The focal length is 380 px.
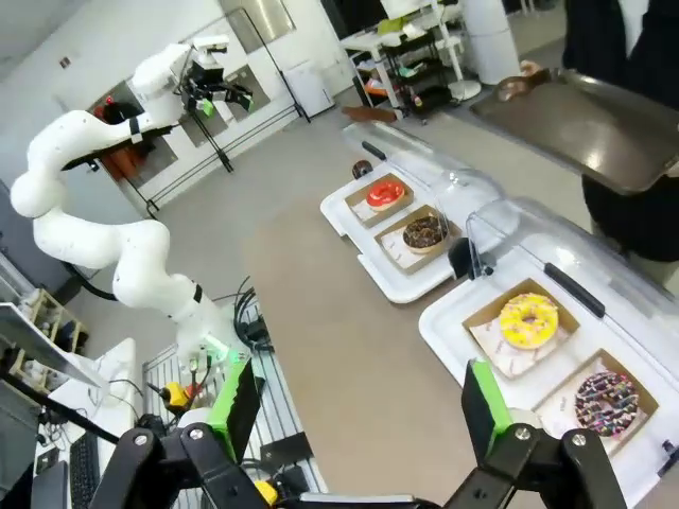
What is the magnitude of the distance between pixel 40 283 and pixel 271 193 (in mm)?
3163

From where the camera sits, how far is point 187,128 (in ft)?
12.28

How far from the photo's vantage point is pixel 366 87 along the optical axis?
341.1cm

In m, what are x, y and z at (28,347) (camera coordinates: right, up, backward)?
(-0.975, -0.269, -0.908)

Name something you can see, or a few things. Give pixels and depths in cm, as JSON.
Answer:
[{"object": "red-glazed donut", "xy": [384, 193], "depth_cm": 91.2}, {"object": "chocolate donut", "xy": [424, 232], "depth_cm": 76.1}, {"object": "dark sprinkled donut", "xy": [607, 401], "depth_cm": 39.4}, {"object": "yellow donut", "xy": [529, 319], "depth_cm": 55.3}]

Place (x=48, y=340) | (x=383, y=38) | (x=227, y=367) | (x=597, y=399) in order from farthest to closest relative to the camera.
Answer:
(x=383, y=38) > (x=227, y=367) > (x=48, y=340) > (x=597, y=399)

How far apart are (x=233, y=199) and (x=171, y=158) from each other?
114.4 cm

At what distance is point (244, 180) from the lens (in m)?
3.54

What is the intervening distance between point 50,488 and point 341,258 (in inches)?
45.15

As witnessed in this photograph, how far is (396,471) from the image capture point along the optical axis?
498 mm

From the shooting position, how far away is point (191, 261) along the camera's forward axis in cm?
292.0

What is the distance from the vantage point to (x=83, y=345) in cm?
283.9

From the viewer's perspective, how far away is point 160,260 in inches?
33.11

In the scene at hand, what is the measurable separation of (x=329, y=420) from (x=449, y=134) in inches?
102.12

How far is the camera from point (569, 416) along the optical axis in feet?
1.41

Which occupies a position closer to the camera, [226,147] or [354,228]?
[354,228]

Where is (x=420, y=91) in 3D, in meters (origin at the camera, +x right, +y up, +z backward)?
(0.695, 1.461, -3.072)

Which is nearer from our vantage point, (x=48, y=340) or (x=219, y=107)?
(x=48, y=340)
